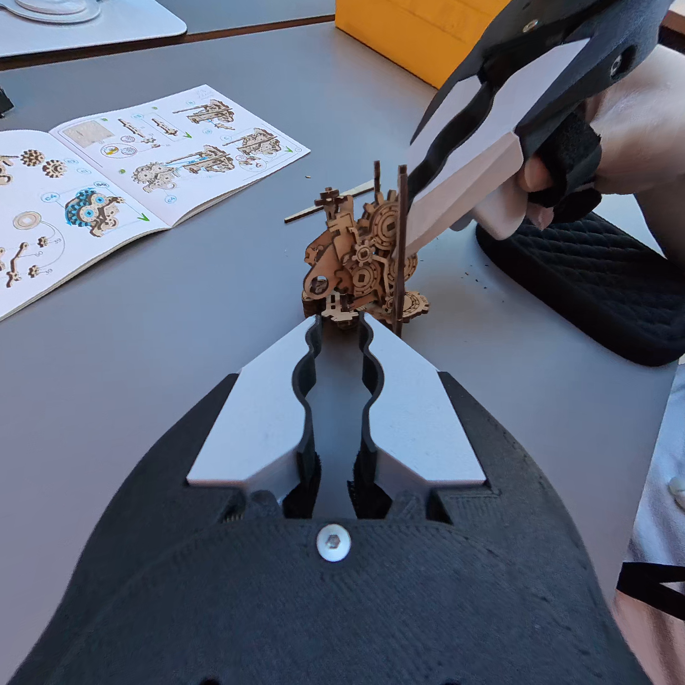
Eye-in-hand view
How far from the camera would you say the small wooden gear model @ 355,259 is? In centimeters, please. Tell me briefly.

13.9cm from the camera.

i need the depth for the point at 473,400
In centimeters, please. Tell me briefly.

8.4cm or so.

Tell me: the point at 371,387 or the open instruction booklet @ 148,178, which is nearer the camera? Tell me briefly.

The point at 371,387, by the look of it.

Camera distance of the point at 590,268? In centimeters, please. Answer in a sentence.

Its depth is about 23.2cm.

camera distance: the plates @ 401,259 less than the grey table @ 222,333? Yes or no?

yes

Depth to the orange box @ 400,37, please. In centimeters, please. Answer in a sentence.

It's about 37.7cm away.

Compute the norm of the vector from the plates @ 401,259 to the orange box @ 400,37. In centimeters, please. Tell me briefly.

About 43.5cm apart.

